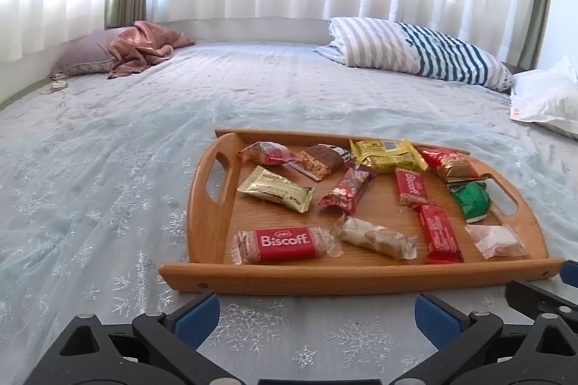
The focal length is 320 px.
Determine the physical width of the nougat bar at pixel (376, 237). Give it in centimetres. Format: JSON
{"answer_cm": 2}
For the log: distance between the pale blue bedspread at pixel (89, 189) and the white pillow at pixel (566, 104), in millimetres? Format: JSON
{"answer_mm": 1245}
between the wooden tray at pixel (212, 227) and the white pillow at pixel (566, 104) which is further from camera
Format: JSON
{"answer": "white pillow"}
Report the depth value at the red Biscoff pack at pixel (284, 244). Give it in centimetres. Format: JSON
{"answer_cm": 25}
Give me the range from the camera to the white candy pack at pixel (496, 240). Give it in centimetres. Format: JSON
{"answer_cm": 27}
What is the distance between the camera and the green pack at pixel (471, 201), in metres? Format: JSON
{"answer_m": 0.33}
